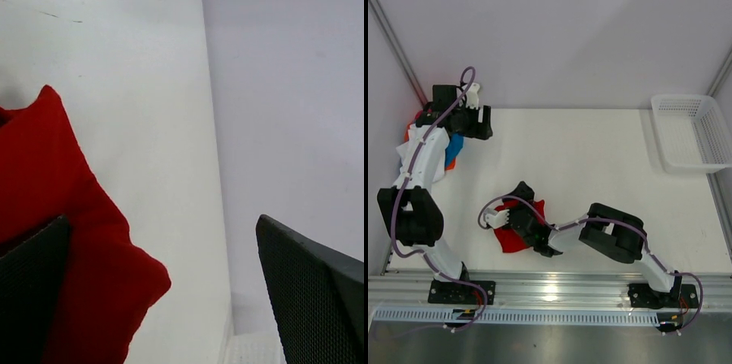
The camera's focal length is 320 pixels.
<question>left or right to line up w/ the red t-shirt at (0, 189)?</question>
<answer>Left</answer>
